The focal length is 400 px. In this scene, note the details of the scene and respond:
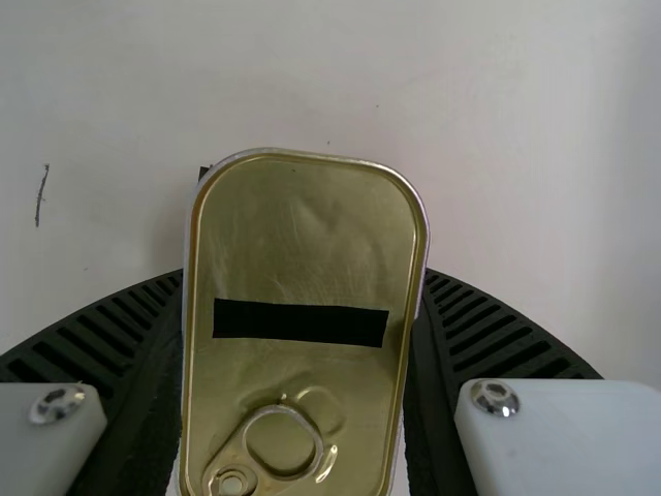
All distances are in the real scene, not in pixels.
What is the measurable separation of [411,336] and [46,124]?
138 millimetres

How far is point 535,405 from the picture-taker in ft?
0.212

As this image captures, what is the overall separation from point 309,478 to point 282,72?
123mm

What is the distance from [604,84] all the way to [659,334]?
0.307 ft

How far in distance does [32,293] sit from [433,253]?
0.479ft

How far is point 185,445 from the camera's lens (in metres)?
0.102

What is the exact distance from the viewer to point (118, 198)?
5.53 inches

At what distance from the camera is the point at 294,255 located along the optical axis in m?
0.100

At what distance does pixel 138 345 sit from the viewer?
8.9 cm

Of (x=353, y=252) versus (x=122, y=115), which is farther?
(x=122, y=115)

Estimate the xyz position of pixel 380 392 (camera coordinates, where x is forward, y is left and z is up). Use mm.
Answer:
(106, -13, -40)

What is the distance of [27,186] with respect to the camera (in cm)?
13.9

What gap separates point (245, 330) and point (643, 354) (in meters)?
0.149

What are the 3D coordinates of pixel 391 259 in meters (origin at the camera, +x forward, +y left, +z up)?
(0.103, -0.016, -0.005)

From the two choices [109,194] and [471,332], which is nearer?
[471,332]

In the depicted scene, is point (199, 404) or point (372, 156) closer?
point (199, 404)

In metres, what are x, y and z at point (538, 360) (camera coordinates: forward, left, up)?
(0.080, -0.042, -0.024)

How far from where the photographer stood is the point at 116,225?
0.142 metres

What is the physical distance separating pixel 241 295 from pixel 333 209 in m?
0.031

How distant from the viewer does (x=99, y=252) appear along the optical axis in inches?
5.64

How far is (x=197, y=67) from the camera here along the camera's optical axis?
0.134 m
